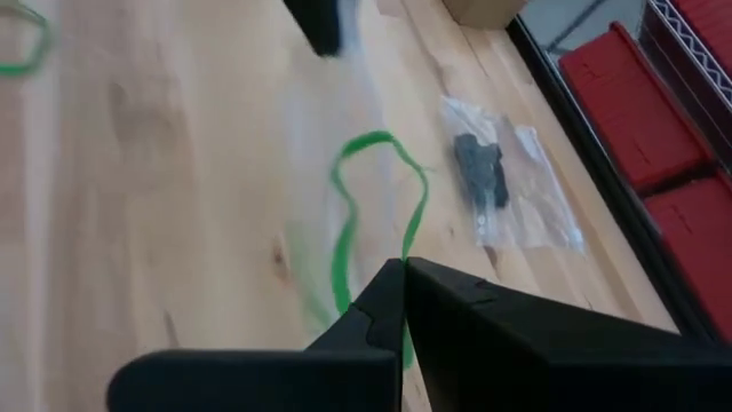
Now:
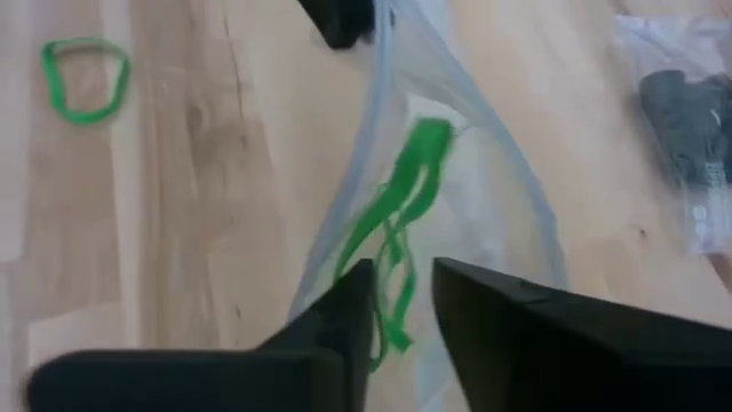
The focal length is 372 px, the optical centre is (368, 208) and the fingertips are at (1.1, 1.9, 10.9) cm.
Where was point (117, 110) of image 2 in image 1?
[33, 71]
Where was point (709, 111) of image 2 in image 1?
[489, 164]
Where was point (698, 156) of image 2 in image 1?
[481, 186]
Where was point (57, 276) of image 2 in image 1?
out of view
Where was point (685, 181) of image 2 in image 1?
[474, 200]
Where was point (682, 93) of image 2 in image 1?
[475, 149]
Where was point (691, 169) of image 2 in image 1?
[477, 194]
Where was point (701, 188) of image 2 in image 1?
[482, 205]
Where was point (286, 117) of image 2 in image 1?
[207, 114]
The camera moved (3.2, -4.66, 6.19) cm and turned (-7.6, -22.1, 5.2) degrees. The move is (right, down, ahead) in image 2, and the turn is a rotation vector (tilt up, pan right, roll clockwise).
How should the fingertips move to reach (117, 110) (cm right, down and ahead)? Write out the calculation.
In image 1: (33, 71)
Lens distortion: small
With the camera's turn undone = (33, 71) rotated by (7.6, 22.1, -5.2) degrees = (214, 70)
Parallax in x = 214 - 117 = 97 px
Pixels from centre = 214 - 368 = -154 px
Depth = (focal length * move right - pixels from centre * move ahead) / parallax = (372 * 3.2 - (-154) * 6.19) / 97 = (1190.4 - (-953.26)) / 97 = 2143.66 / 97 = 22.1 cm
Right of the camera ≈ -15.1 cm
Down from the camera ≈ -5.9 cm
Offset = (right, down, depth) - fingertips = (-15.1, -5.9, 22.1) - (1.1, 1.9, 10.9) = (-16.2, -7.8, 11.2) cm
Between the fingers? no
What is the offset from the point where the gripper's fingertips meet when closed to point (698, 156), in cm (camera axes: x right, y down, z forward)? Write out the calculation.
In image 1: (481, 186)
Lens distortion: small
With the camera's turn undone = (481, 186) rotated by (7.6, 22.1, -5.2) degrees = (668, 103)
Parallax in y = 103 - 156 = -53 px
Pixels from centre = 103 - 208 = -105 px
Depth = (focal length * move down - pixels from centre * move ahead) / parallax = (372 * (-4.66) - (-105) * 6.19) / (-53) = (-1733.52 - (-649.95)) / (-53) = -1083.57 / (-53) = 20.4 cm
Right of the camera ≈ 18.3 cm
Down from the camera ≈ -2.9 cm
Offset = (right, down, depth) - fingertips = (18.3, -2.9, 20.4) - (1.1, 1.9, 10.9) = (17.2, -4.8, 9.5) cm
Between the fingers? no
